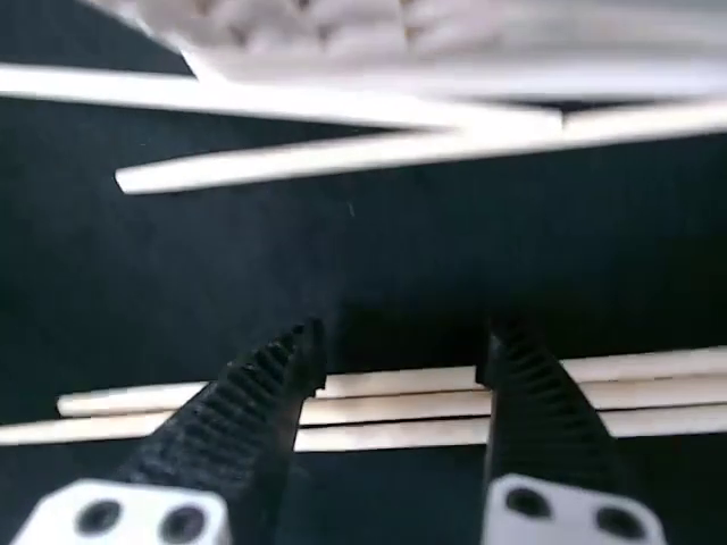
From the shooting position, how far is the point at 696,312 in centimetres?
12.3

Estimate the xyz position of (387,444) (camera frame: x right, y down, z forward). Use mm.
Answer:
(8, 49, 141)

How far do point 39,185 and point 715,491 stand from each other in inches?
7.79

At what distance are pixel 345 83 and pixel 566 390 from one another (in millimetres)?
83

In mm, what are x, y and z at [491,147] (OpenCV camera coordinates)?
(32, -29, 124)

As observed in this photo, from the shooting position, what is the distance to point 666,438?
0.128m

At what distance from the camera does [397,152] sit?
0.128 meters

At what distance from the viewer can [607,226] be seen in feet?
0.406

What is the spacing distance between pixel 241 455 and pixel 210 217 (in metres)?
0.071

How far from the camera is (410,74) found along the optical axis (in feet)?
0.379

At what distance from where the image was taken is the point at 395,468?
142 mm

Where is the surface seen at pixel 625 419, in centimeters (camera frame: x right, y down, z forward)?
(6.7, 3.8, 12.9)

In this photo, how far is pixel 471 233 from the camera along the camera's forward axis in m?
0.129

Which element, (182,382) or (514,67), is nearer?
(514,67)

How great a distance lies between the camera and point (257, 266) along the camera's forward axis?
14.0 centimetres

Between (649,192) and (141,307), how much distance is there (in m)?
0.135

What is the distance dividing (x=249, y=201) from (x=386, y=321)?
4.9 centimetres

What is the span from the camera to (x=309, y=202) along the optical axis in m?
0.135

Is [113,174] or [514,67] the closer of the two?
[514,67]

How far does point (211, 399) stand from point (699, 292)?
11.3 centimetres
